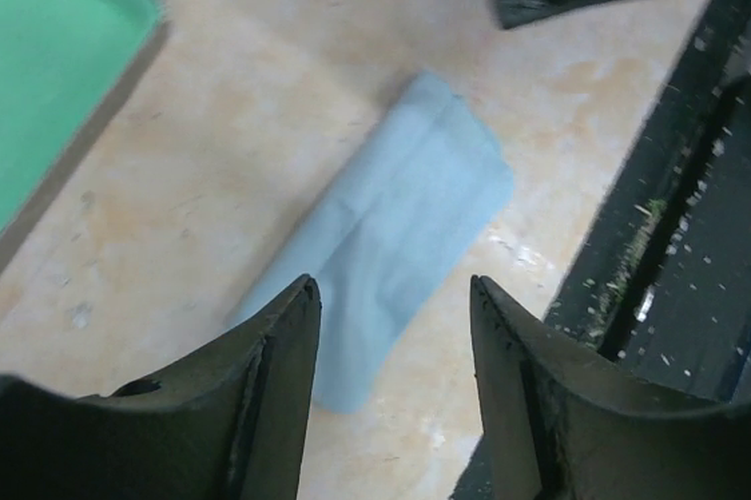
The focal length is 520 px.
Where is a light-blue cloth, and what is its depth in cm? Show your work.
Location: (416, 195)
Endpoints: (322, 197), (437, 285)
Span in pixels = sqrt((437 - 322)**2 + (285 - 197)**2) = 145 px
True span ~ 6.2 cm
Depth = focal length * true span / span in pixels = 520 * 6.2 / 145 = 22.2 cm
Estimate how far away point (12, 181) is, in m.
0.19
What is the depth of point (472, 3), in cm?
24.7
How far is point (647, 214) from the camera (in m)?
0.28
